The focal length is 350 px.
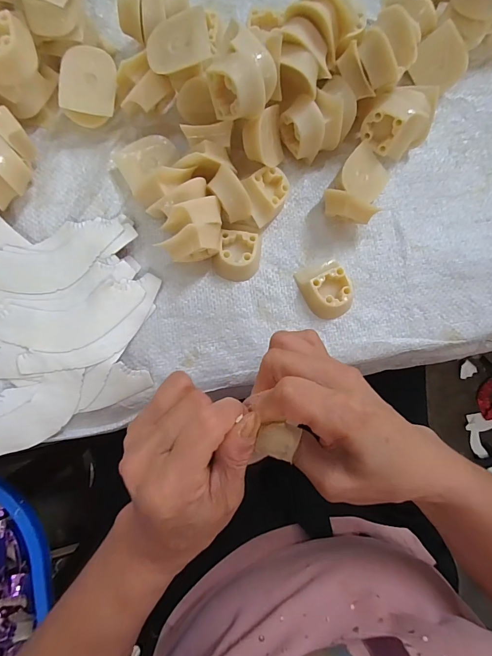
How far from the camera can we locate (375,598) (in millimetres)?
240

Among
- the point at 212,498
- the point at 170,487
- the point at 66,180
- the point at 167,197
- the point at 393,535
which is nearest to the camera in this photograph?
the point at 170,487

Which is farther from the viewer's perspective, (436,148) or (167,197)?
(436,148)

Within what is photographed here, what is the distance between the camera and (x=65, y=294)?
0.27 meters

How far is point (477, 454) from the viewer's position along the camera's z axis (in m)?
1.01

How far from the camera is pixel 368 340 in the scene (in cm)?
28.4

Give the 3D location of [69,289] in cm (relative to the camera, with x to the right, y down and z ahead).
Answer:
(-13.5, -3.0, 26.6)

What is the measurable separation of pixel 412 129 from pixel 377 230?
78 millimetres

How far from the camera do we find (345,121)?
0.28 m

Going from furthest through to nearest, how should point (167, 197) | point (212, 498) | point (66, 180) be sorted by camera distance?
point (66, 180) > point (167, 197) > point (212, 498)

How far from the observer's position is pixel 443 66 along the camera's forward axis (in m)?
0.30

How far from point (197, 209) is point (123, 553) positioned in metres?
0.22

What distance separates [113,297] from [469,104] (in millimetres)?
354

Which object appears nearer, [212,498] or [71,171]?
[212,498]

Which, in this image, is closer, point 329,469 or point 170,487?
point 170,487

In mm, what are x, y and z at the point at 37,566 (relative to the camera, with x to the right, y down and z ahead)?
(-199, 228, 331)

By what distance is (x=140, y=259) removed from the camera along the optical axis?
282 millimetres

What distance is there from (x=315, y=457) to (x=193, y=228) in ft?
0.55

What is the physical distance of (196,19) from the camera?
24.0 cm

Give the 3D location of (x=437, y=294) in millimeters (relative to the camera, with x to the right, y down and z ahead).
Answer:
(162, -28, 293)

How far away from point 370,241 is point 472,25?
0.19 m

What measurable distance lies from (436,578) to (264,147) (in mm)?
367

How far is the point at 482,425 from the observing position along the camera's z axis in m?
1.01
